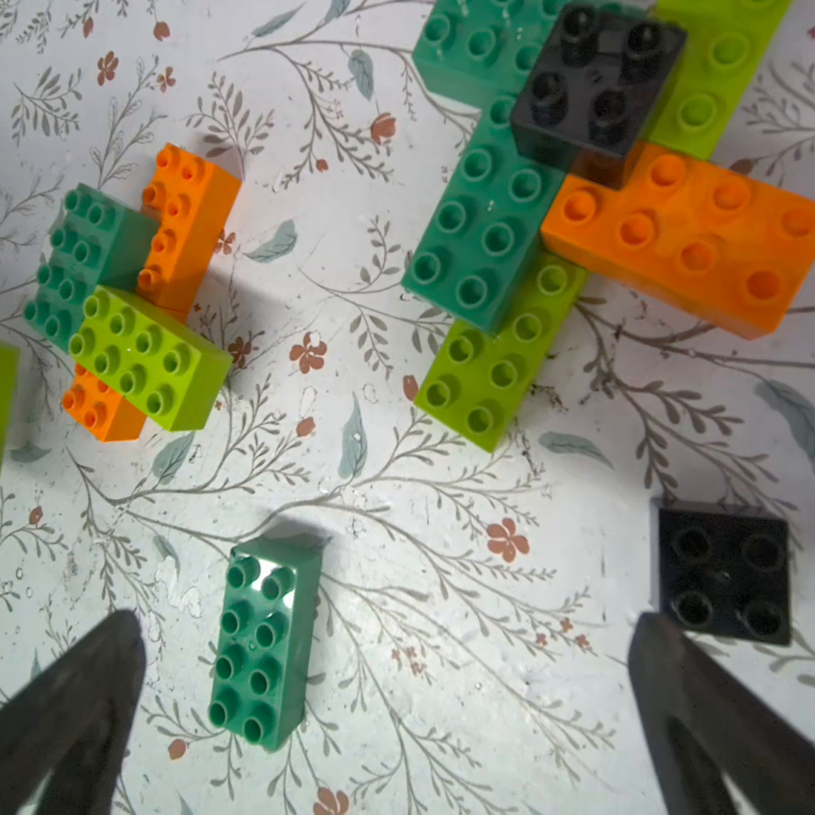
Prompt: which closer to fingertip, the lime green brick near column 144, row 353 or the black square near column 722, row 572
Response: The black square.

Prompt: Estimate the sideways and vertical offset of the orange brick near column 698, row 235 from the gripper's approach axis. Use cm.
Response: Right 8.1 centimetres and up 5.7 centimetres.

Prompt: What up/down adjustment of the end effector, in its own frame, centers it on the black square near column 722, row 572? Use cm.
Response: Down 2.4 centimetres.

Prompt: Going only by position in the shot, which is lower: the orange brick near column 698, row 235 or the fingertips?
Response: The fingertips.

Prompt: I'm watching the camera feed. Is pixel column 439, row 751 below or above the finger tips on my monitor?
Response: Below.

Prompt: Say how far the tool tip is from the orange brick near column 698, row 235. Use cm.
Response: Approximately 12.0 centimetres.

